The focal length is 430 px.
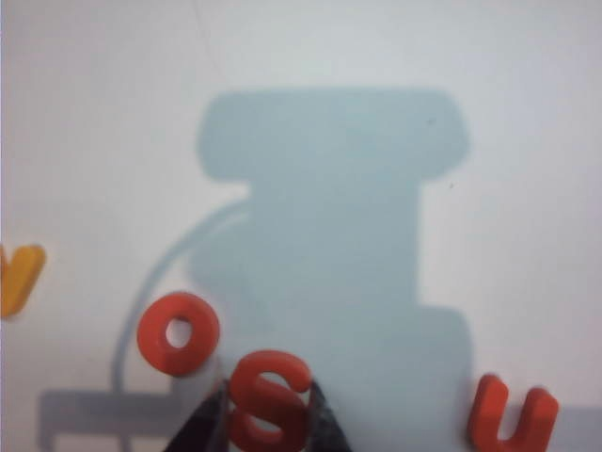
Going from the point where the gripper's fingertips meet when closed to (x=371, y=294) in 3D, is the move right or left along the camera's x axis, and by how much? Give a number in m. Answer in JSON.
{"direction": "right", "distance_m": 0.029}

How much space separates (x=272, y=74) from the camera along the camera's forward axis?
0.437 ft

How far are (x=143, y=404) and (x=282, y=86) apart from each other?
10.9 centimetres

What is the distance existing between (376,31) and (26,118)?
11.4 cm

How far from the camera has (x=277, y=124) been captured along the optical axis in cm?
13.3

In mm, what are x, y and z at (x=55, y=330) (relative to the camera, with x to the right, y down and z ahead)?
(-80, 34, 138)

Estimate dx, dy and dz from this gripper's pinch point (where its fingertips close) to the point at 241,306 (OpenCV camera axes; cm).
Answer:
(-1.2, -1.1, 3.9)

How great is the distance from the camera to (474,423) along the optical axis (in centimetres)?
12.9

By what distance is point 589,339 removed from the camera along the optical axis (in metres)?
0.129

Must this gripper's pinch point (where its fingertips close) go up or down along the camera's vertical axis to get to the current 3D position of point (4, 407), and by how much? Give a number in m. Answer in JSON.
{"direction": "down", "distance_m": 0.022}

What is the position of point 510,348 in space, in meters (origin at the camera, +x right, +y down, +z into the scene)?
(0.062, 0.037, 0.130)

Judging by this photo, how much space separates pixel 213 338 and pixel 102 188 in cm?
5.9

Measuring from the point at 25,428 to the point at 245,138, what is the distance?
11.8cm

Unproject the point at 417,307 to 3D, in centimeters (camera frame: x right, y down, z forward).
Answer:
(3.4, 2.5, 13.1)

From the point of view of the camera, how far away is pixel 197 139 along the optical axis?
0.135 metres

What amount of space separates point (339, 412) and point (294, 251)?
5.2 centimetres

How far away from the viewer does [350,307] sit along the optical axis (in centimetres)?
13.2

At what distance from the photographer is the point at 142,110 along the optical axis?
0.445ft

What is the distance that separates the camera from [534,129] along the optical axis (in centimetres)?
12.9

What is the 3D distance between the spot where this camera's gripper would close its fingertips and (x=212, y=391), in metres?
0.047

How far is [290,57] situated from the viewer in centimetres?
13.3

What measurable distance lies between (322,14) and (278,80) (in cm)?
2.4
